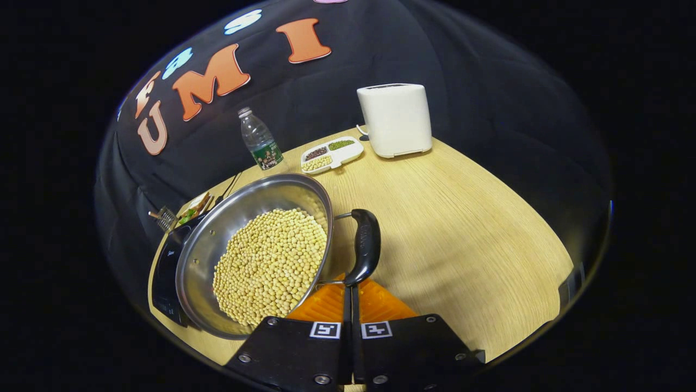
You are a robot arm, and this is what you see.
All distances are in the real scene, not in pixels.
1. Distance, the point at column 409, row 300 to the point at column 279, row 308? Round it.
approximately 14 cm
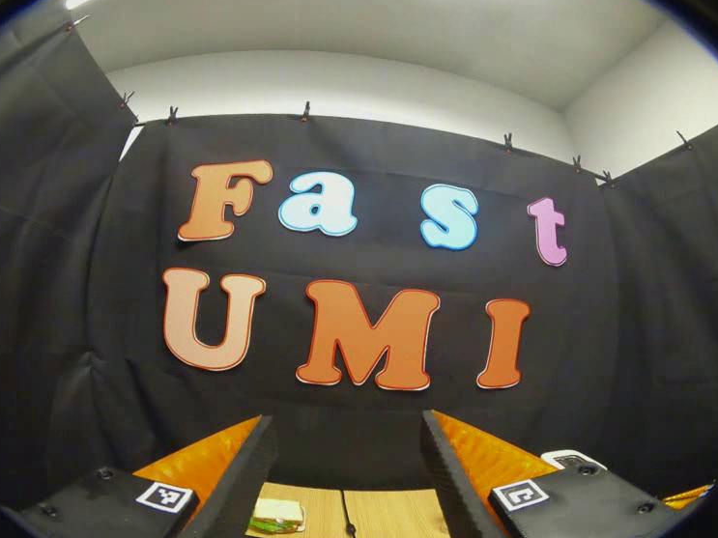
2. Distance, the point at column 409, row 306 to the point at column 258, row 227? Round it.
approximately 45 cm
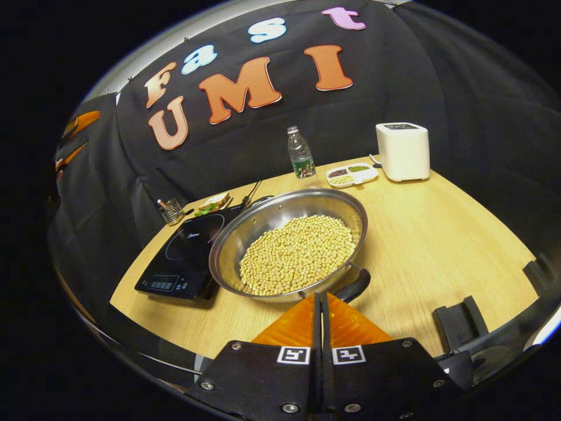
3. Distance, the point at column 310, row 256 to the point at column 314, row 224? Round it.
approximately 9 cm
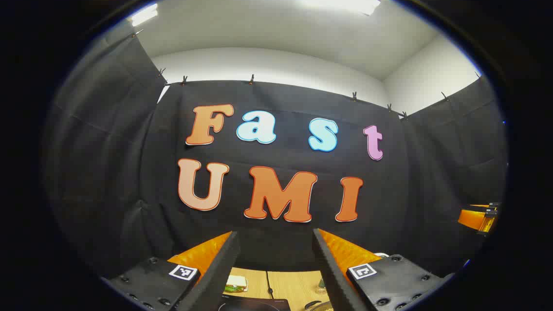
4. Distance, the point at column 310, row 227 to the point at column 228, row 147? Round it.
approximately 63 cm
